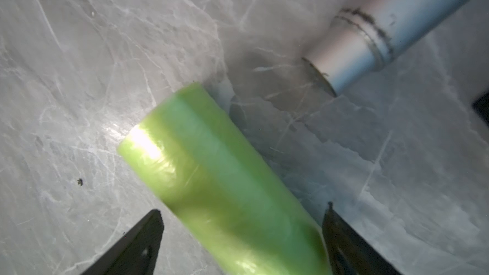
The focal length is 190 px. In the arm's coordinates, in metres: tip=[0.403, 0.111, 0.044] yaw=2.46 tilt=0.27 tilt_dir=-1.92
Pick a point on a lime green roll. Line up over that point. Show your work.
Lime green roll: pixel (186, 150)
Spot straight below the gripper: (242, 219)
Error right in the picture: about -0.022 m
Error up in the picture: about 0.040 m
Picture right, in the arm's axes = (cos(yaw), sin(yaw)) = (cos(2.46), sin(2.46)) = (-0.777, 0.630)
Picture up, in the arm's axes = (-sin(yaw), cos(yaw)) = (-0.630, -0.777)
Move = error right * picture right + error up * picture up = -0.022 * (-0.777, 0.630) + 0.040 * (-0.630, -0.777) = (-0.008, -0.045) m
Target = tip + move = (0.403, 0.111) + (-0.008, -0.045) = (0.395, 0.066) m
Length of the move = sqrt((-0.008)^2 + (-0.045)^2) = 0.046 m
Lined up before the move (within 0.02 m)? 0.046 >= 0.02, so no
